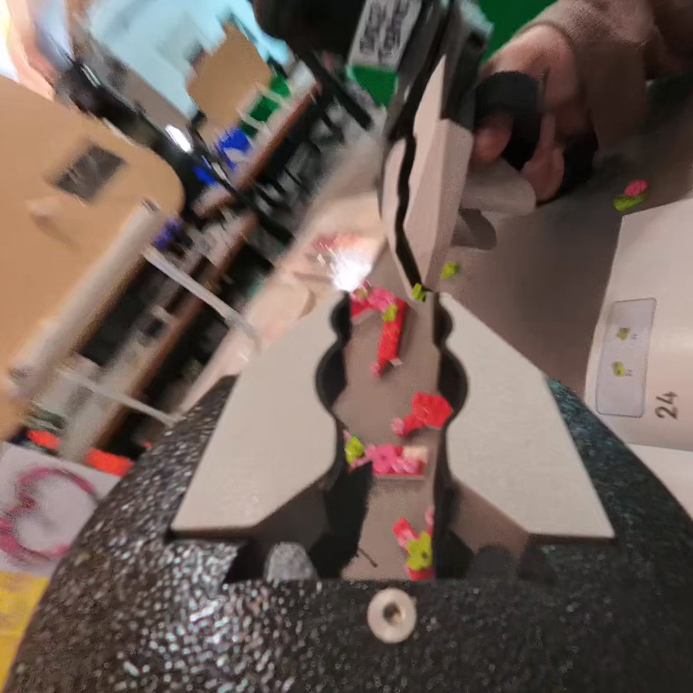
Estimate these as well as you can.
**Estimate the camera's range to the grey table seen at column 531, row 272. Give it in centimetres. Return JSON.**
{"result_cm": 22.6}

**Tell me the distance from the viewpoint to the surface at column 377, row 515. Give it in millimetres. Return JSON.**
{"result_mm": 221}

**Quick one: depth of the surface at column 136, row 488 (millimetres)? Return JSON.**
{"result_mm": 74}

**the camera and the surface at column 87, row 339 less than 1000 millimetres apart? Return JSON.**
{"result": false}

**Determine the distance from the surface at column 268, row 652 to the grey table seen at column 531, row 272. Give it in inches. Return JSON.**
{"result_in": 9.0}

